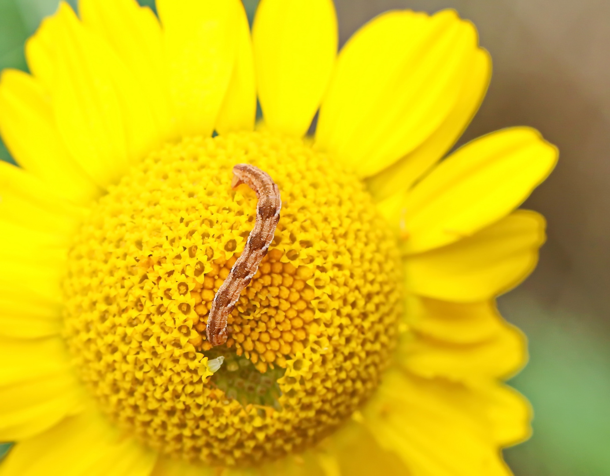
In reality, the flower disc florets at 272,320 is 0.015m wide.
The distance from the camera to the flower disc florets at 272,320 is 0.043m.
